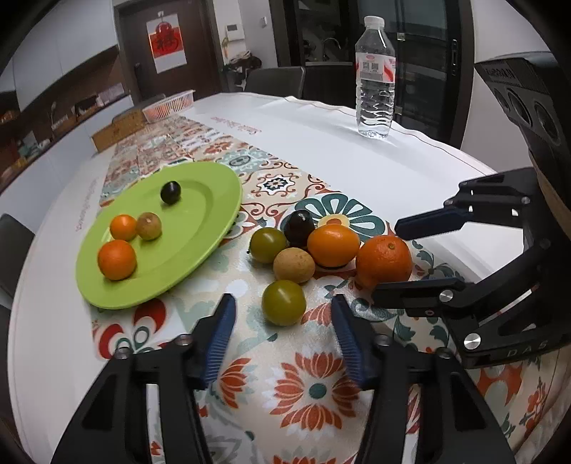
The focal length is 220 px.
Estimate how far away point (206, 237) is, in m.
0.170
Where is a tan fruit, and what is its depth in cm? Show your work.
Location: (294, 265)
Opposite edges: (273, 261), (315, 269)
Apparent size = √((315 - 273)² + (269 - 261)²) = 43 px
Physical size ≈ 2.8 cm
Distance from the camera = focal length · physical size / apparent size = 220 · 2.8 / 43 = 14.3 cm
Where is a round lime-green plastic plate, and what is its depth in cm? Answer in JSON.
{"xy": [213, 213], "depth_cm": 19.5}
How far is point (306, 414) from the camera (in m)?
0.094
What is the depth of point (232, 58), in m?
1.557
